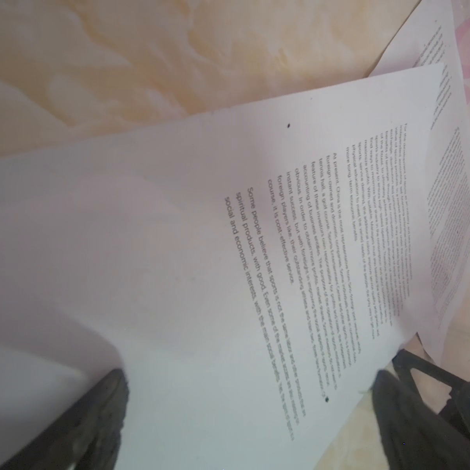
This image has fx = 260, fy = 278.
* **gripper tip distance to the sheet at column 207, row 252:** 5.2 centimeters
